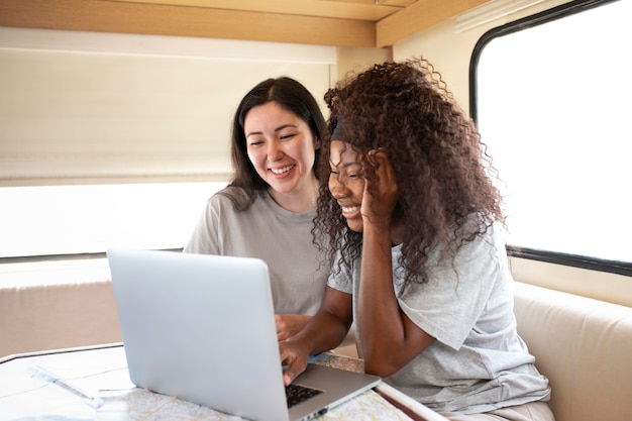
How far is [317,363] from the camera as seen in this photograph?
1553 millimetres

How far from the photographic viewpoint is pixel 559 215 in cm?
262

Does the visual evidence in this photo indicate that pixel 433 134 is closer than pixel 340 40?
Yes

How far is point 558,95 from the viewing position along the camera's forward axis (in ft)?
8.45

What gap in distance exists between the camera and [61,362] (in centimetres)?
164

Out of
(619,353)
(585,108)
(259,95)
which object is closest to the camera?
(619,353)

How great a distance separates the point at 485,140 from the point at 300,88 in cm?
130

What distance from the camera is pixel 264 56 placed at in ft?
11.2

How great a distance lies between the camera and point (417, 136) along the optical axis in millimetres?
1500

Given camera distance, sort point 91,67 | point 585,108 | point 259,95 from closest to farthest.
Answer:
point 259,95 → point 585,108 → point 91,67

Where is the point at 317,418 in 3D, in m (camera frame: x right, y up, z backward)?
(0.00, -0.41, -1.18)

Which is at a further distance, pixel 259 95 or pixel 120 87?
pixel 120 87

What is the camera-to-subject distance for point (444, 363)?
1481 mm

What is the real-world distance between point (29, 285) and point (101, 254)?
763 millimetres

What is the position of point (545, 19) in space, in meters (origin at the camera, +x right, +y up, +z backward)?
(0.96, 0.79, -2.48)

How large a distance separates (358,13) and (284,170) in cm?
161

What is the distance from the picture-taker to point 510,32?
8.77 ft

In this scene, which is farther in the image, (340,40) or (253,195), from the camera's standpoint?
(340,40)

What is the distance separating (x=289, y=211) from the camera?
85.1 inches

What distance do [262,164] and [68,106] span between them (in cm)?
161

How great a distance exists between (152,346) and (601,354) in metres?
1.27

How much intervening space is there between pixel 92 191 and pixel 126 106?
0.56m

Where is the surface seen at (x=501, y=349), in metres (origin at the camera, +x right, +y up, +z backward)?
(0.49, -0.37, -1.57)
